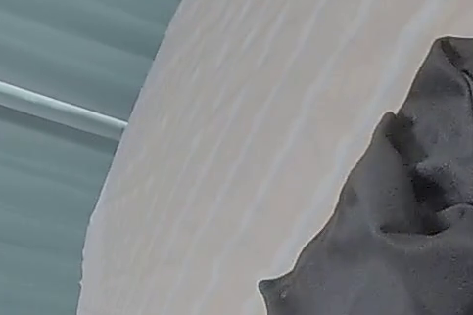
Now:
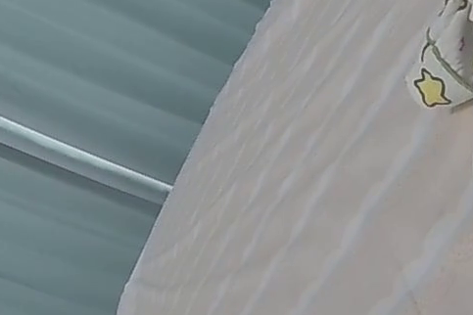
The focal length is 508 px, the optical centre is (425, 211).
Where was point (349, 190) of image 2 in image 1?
[303, 9]
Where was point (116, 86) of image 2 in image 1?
[71, 28]
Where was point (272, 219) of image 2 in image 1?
[240, 66]
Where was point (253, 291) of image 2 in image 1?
[226, 120]
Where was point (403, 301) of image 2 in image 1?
[347, 45]
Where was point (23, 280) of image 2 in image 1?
out of view
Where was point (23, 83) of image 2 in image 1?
out of view
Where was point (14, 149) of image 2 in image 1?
out of view
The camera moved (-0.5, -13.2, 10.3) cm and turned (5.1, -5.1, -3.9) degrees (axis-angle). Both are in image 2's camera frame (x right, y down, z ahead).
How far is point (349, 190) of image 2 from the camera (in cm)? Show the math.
In image 1: (303, 9)
Lens distortion: too large to triangulate
Depth ≈ 34.7 cm
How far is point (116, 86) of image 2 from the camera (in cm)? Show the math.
In image 1: (71, 28)
Lens distortion: too large to triangulate
Depth ≈ 129.9 cm
